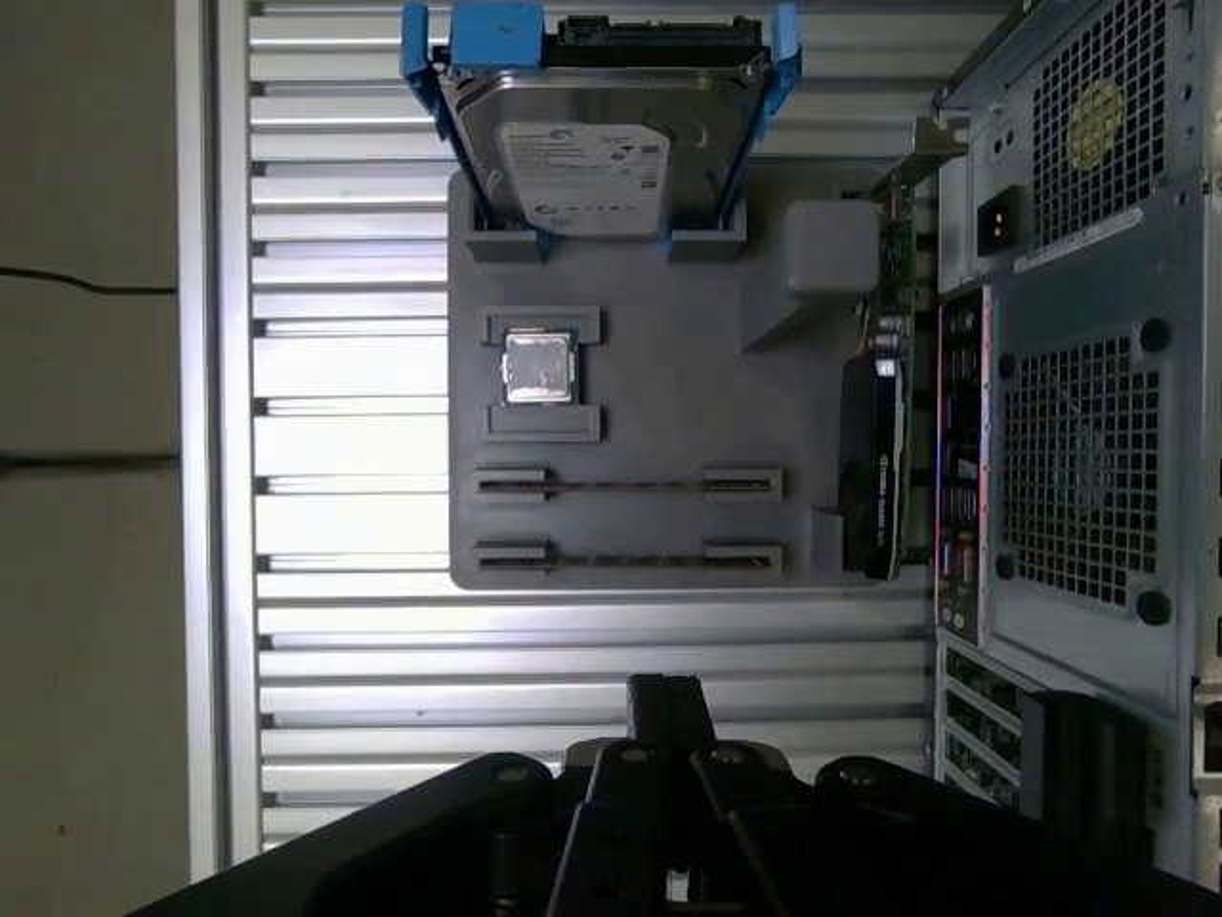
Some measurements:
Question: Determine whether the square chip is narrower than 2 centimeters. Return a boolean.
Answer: false

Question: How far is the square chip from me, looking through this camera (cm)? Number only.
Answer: 35.7

